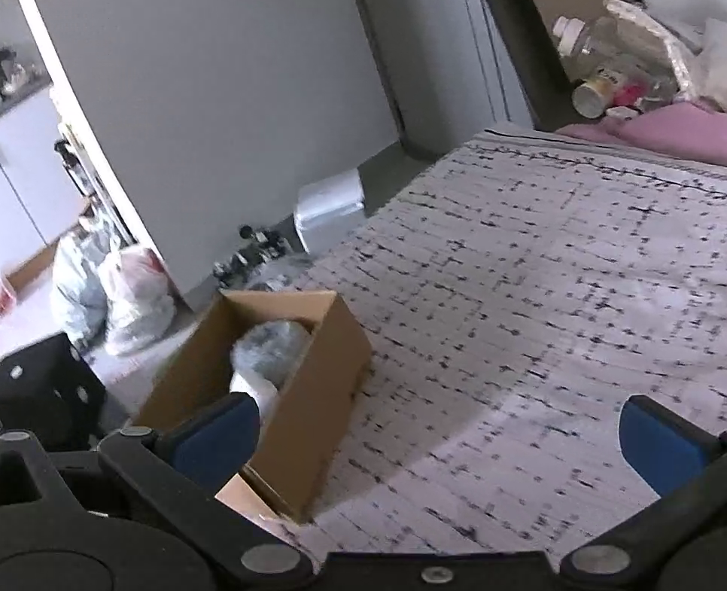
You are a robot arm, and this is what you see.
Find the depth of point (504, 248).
24.4 in
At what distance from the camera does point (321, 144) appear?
68.1 in
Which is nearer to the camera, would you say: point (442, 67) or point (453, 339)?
point (453, 339)
